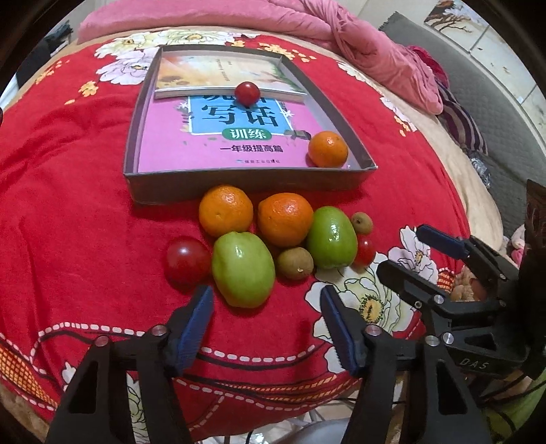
Before the grasp: does the orange at pixel column 285, row 214 fit within a 0.08 meters grip aperture? Yes or no?
yes
Along the viewing direction, how far away is the red tomato at pixel column 186, row 259? Report lengths in m.
around 0.120 meters
